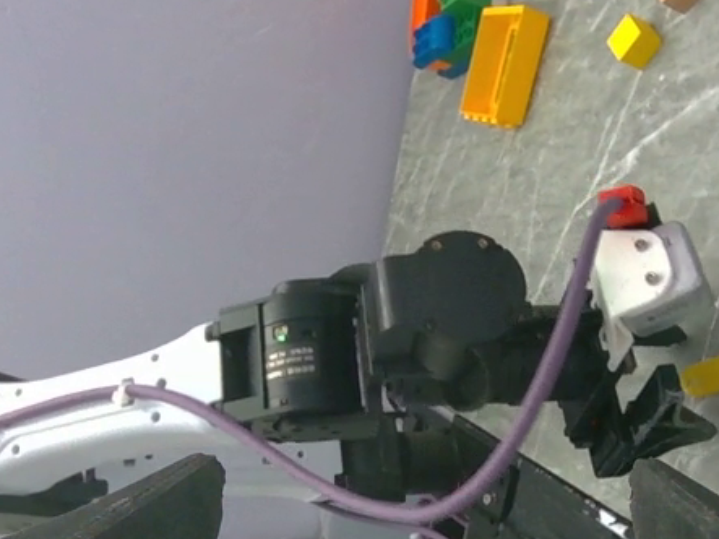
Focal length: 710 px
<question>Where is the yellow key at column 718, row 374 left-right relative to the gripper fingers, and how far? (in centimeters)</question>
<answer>17.5 cm to the right</answer>
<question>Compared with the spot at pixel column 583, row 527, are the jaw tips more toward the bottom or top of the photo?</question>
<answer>top</answer>
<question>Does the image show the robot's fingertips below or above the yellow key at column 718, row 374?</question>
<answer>below</answer>
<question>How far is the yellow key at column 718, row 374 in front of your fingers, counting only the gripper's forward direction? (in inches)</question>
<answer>8.2 in</answer>
